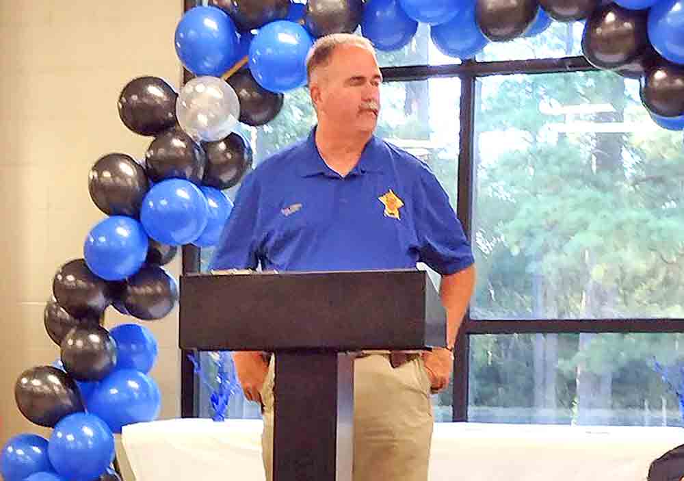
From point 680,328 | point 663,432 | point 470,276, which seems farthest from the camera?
point 680,328

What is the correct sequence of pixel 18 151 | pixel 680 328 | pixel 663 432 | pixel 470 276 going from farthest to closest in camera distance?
pixel 18 151
pixel 680 328
pixel 663 432
pixel 470 276

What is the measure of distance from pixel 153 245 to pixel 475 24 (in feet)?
4.26

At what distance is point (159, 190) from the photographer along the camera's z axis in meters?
5.99

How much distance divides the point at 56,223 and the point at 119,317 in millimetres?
493

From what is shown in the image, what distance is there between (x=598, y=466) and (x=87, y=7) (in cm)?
345

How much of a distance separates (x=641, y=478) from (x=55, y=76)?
11.5 feet

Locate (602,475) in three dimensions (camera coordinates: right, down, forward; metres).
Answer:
(0.73, 0.66, 5.32)

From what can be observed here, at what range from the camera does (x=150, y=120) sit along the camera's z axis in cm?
617

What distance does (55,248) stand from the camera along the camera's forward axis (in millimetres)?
7721

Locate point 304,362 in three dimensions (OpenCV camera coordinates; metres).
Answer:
(-0.04, 0.12, 1.88)

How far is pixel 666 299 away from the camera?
6762mm

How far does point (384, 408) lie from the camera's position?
299 cm

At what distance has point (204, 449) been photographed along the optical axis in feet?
19.4

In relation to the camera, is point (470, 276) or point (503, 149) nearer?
point (470, 276)

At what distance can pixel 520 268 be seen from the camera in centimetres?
712

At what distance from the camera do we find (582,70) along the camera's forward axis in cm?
706

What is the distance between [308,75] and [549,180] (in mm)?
3841

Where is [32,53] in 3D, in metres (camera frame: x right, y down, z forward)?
(-1.29, -0.78, 7.91)

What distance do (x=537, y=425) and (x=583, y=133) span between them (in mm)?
1552

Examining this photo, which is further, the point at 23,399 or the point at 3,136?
the point at 3,136

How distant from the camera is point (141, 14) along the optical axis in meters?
7.68

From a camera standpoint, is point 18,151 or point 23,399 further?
point 18,151
